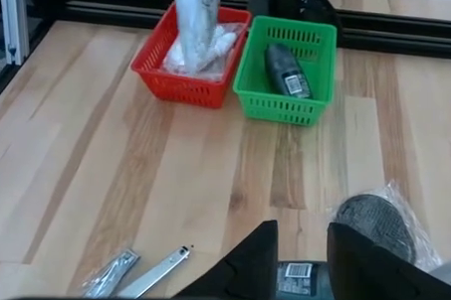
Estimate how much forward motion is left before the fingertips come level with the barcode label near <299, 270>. About 14 centimeters, forward only.
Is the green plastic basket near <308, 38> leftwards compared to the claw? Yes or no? No.
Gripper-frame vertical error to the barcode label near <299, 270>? The gripper should go 12 centimeters down.
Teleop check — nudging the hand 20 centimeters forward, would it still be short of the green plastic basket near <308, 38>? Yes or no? Yes.
